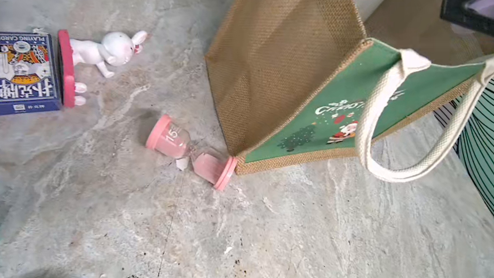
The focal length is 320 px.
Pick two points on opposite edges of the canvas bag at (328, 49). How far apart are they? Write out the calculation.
True span ≈ 28.5 cm
Opposite edges: (231, 6), (470, 114)
Span in pixels = sqrt((470 - 231)^2 + (114 - 6)^2) = 262 px
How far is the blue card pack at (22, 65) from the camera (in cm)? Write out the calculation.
True span ≈ 9.0 cm
Opposite edges: (20, 33), (27, 112)
Span in pixels = sqrt((27 - 20)^2 + (112 - 33)^2) = 79 px
Depth = focal length * true span / span in pixels = 320 * 9.0 / 79 = 36.5 cm
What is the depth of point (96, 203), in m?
0.33
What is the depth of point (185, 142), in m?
0.37
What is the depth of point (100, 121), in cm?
37.3
